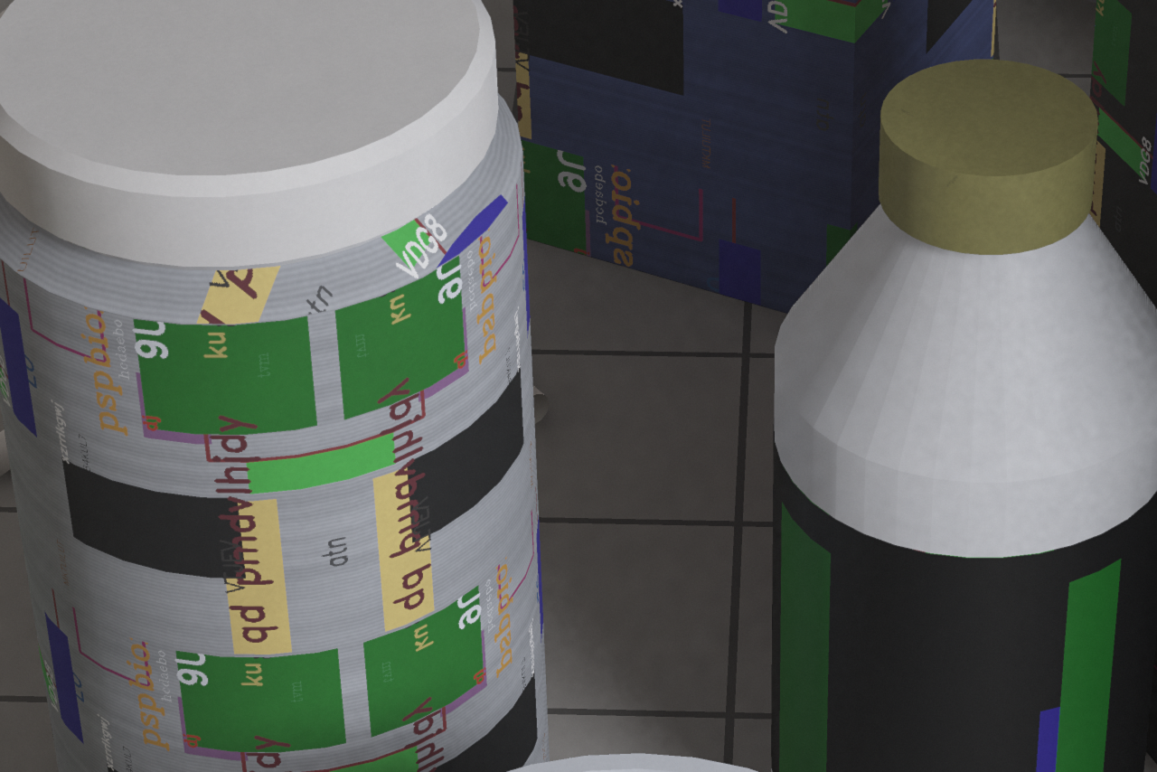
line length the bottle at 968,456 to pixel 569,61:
8.1 inches
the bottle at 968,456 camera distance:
19.3 inches
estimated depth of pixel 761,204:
26.4 inches
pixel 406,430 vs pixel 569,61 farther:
pixel 569,61
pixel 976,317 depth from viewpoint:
19.2 inches
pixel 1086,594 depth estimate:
20.0 inches
